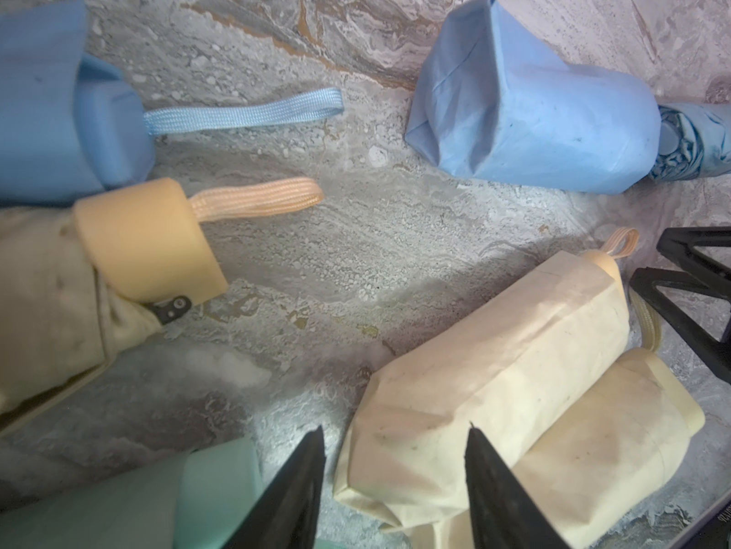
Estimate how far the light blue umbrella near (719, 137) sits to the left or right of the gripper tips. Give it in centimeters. Close to 22 cm right.
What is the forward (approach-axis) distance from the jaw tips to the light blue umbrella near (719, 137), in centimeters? Roughly 16 cm ahead of the tips.
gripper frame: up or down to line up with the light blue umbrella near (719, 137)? Move the gripper up.
